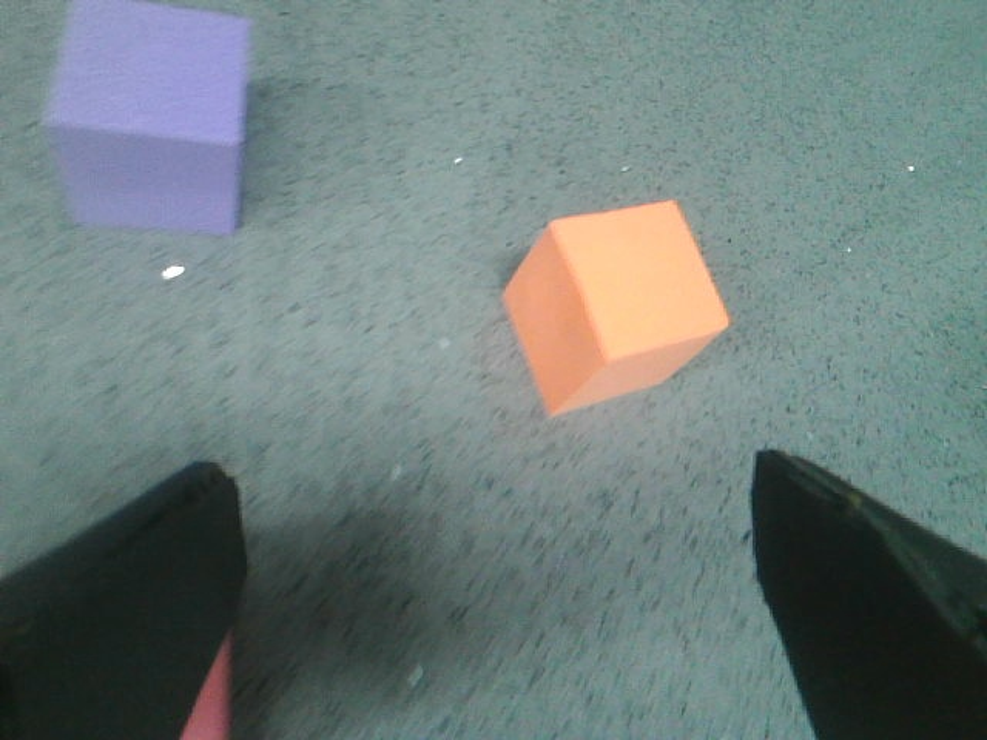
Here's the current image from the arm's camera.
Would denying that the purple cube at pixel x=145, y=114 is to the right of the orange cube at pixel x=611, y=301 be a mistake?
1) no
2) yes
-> 1)
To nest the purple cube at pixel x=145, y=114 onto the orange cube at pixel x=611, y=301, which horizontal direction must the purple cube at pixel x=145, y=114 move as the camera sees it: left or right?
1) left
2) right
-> 2)
